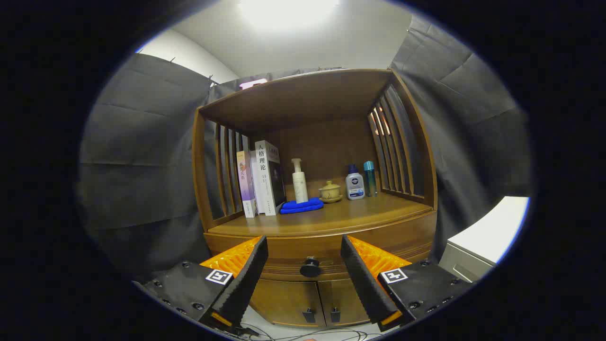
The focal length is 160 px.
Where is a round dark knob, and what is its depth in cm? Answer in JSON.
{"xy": [310, 270], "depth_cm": 22.5}
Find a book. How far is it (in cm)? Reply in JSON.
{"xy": [268, 155], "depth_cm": 49.7}
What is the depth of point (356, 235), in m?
0.255
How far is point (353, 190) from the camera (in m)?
0.519
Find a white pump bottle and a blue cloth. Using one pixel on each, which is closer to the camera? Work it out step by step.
White pump bottle: at (299, 185), depth ~ 53.9 cm
Blue cloth: at (291, 207), depth ~ 46.8 cm
Depths: 46.8 < 53.9
Closer: blue cloth
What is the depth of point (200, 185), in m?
0.328
